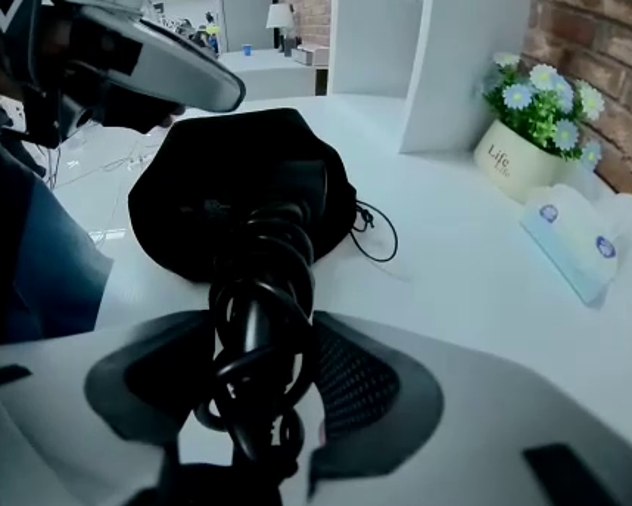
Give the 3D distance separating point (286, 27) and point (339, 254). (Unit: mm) 1802 millimetres
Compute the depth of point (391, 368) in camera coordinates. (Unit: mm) 63 millimetres
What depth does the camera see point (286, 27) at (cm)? 106 centimetres
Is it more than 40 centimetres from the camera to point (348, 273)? no
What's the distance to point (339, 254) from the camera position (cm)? 20 centimetres
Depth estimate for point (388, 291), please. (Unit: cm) 19 centimetres
